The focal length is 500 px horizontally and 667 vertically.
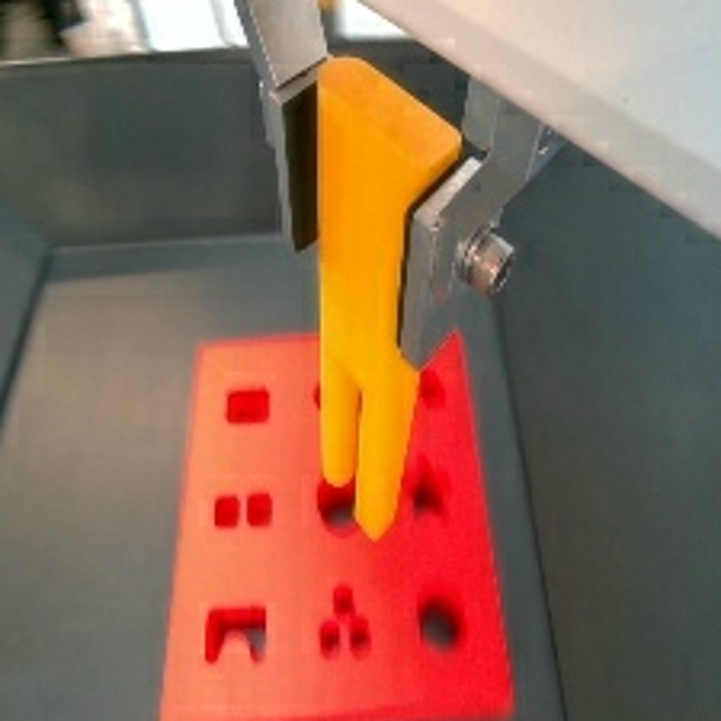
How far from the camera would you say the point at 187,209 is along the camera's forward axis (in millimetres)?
543

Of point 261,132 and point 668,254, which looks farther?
point 261,132

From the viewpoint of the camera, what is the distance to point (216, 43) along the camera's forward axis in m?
0.539

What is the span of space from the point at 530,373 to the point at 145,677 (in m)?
0.371

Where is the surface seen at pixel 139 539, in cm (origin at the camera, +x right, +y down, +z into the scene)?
(-18.8, 11.5, 41.5)

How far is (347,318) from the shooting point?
0.156 metres

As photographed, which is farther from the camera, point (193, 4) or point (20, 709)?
point (193, 4)

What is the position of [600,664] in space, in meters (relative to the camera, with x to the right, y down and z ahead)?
(0.165, 0.157, 0.344)

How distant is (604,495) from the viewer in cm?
37.4

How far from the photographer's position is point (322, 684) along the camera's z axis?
323 mm

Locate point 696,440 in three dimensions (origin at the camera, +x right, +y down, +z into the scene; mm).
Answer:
(223, 40, 336)

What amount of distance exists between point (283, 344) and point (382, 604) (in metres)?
0.186

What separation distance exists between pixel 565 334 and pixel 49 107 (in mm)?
513

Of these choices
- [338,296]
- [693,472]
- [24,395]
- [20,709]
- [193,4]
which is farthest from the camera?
[193,4]

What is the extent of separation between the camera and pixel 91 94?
0.474 meters

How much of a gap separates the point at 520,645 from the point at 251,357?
27.7 cm

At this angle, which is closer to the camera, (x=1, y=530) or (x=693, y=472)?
(x=693, y=472)

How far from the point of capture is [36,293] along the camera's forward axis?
0.531 m

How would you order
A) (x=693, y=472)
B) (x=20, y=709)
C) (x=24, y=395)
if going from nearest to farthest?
1. (x=693, y=472)
2. (x=20, y=709)
3. (x=24, y=395)

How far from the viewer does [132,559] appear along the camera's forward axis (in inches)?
16.08

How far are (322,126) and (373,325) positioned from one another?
1.73 inches

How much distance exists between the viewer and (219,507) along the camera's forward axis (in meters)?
0.378

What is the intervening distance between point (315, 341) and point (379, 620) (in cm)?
18.5
